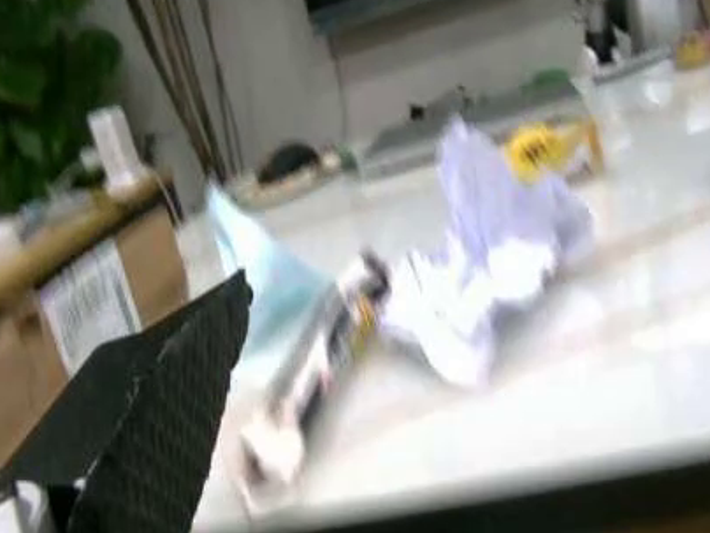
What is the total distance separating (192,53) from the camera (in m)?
2.786

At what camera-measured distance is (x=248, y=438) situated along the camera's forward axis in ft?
1.041

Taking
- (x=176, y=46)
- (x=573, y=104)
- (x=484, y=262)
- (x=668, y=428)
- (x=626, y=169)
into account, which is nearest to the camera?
(x=668, y=428)

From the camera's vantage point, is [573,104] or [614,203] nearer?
[614,203]

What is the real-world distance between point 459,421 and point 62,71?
8.883 ft

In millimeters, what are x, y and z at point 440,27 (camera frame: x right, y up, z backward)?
(389, 798, -2528)

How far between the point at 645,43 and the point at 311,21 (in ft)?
5.792

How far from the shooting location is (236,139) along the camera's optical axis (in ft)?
9.289

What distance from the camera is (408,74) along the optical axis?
8.602 feet

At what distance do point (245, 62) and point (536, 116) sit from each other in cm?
226.6

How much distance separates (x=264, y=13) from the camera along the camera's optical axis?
2.694 m

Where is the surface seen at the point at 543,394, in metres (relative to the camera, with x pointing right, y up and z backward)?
(0.104, -0.053, -0.299)

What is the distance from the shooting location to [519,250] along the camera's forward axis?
38.5 cm

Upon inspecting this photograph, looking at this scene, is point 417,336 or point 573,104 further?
point 573,104

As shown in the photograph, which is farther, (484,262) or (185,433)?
(484,262)

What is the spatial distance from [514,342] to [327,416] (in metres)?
0.122

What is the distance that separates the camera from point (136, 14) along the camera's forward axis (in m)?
2.457

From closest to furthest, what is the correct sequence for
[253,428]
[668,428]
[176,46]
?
[668,428] < [253,428] < [176,46]

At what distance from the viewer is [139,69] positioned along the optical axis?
2884mm

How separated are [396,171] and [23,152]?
2.145 m

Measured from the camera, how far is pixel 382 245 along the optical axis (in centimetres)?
57.1

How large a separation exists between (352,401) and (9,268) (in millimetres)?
1157

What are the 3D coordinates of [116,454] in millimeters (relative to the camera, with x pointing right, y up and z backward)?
(-31, -19, -80)
